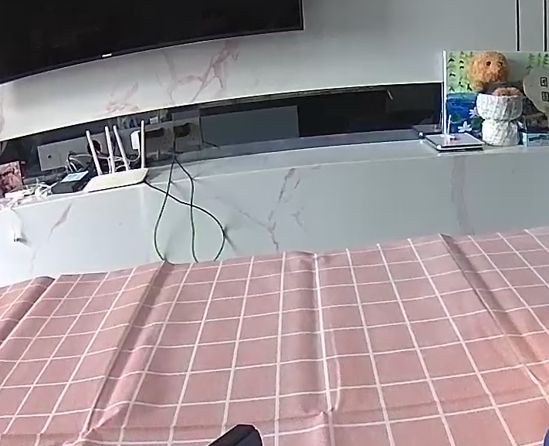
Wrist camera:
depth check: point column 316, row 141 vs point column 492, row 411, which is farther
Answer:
point column 316, row 141
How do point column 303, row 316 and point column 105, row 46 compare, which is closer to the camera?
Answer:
point column 303, row 316
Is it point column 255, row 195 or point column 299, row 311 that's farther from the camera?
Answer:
point column 255, row 195
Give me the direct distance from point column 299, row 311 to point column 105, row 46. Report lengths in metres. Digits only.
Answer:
1.41
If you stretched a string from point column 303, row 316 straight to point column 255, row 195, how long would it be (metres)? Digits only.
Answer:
1.12
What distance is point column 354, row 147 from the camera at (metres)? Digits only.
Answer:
1.73
